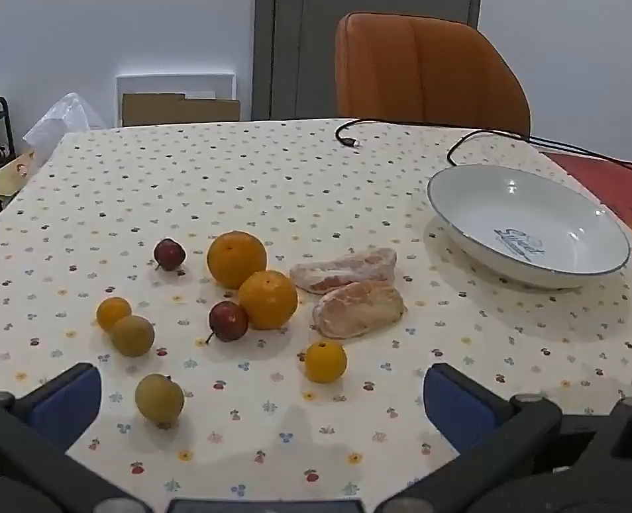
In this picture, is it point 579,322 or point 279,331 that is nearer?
point 279,331

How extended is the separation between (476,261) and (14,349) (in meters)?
0.374

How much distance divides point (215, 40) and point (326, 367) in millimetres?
1668

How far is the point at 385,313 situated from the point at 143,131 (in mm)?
454

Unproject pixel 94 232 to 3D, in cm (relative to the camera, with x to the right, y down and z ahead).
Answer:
(-19.5, -2.2, 40.5)

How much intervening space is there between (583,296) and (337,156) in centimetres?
33.0

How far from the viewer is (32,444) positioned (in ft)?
0.227

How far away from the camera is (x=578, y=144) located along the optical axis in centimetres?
127.5

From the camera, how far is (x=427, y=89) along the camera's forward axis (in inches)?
35.03

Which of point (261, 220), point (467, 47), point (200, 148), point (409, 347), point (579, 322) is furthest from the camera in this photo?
point (467, 47)

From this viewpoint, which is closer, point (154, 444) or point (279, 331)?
point (154, 444)

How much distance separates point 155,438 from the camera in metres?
0.242

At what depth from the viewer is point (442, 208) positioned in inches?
17.45

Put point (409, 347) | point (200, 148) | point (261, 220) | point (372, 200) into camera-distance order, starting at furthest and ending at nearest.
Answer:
point (200, 148) > point (372, 200) > point (261, 220) > point (409, 347)

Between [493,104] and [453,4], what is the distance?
1.066 metres

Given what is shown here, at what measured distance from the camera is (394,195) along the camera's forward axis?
510mm

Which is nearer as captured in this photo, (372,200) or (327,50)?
(372,200)

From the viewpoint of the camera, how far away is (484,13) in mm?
1692

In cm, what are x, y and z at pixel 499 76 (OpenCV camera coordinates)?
(37.7, -35.8, 90.1)

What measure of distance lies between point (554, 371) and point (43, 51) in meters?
1.910

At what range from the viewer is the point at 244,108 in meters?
1.816

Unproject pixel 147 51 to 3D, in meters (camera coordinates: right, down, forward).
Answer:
(-0.608, -0.761, 1.634)

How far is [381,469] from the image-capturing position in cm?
24.0
